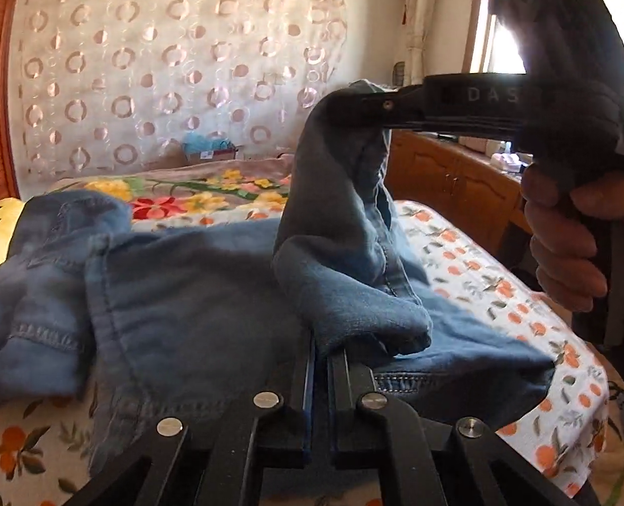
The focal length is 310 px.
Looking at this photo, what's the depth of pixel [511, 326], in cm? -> About 30 cm from the camera.
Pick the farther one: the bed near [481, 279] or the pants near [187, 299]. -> It's the bed.
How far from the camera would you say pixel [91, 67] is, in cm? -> I'd say 124 cm.
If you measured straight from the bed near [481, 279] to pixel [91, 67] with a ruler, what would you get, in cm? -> My estimate is 209 cm.
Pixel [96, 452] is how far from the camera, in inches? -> Its depth is about 5 in.
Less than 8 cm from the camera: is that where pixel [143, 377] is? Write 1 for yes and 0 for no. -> 0
